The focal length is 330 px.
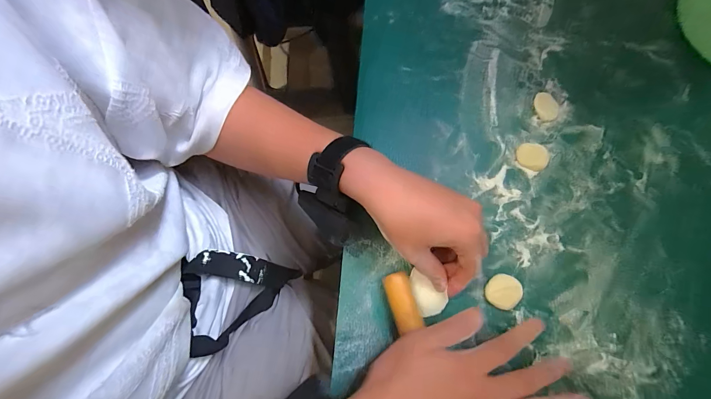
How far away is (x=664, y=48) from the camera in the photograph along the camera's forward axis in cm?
42.3

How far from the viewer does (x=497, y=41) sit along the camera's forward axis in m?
0.427

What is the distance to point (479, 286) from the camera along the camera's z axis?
1.140 feet

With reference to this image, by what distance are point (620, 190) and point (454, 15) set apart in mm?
299

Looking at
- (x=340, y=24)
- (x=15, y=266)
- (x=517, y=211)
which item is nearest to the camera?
(x=15, y=266)

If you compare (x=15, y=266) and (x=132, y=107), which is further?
(x=132, y=107)

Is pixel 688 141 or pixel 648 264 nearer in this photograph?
pixel 648 264

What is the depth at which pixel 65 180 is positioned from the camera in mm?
188

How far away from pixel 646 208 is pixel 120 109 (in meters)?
0.516

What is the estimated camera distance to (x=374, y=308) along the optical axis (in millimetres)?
344

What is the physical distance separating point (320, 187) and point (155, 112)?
0.151m

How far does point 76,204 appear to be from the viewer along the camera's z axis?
193 mm

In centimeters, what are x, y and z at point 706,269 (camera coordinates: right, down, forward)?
(36.8, 7.4, 34.6)

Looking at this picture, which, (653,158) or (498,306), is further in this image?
(653,158)

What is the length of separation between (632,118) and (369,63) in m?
0.325

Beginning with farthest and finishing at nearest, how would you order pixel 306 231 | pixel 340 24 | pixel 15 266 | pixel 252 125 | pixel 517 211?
pixel 340 24
pixel 306 231
pixel 517 211
pixel 252 125
pixel 15 266

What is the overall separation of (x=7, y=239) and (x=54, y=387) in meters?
0.113

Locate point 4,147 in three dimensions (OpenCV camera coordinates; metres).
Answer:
(-0.175, -0.026, 0.165)

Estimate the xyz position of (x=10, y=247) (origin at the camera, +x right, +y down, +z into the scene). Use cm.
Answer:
(-17.0, 2.4, 16.3)

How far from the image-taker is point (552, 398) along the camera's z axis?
0.930 ft

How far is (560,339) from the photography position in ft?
1.086

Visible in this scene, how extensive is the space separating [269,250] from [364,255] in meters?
0.190

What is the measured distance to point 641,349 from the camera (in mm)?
327
